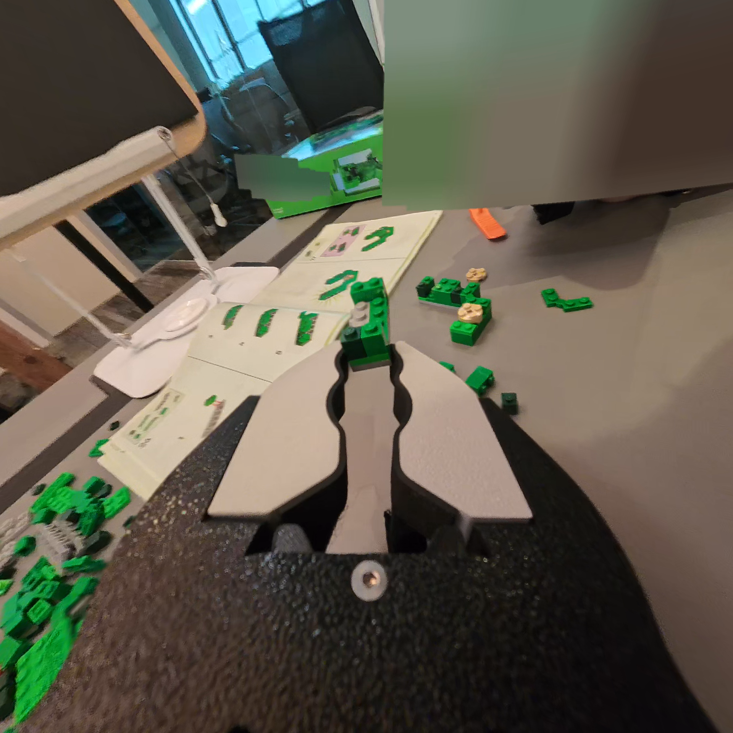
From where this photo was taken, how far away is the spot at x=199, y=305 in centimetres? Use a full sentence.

The photo places the spot at x=199, y=305 at a depth of 39.1 cm.

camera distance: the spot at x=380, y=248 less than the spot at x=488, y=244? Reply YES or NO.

NO

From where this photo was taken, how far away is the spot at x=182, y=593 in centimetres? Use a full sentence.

The camera is separated from the spot at x=182, y=593 by 5.1 cm.

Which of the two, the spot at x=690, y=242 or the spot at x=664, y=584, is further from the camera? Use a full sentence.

In this photo, of the spot at x=690, y=242 and the spot at x=664, y=584, the more distant one is the spot at x=690, y=242.

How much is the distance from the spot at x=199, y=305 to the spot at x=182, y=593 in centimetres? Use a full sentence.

distance from the spot at x=199, y=305 to the spot at x=182, y=593 is roughly 40.2 cm

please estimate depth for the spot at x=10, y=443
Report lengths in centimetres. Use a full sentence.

Relative to the camera, the spot at x=10, y=443 sits at a depth of 33.6 cm.

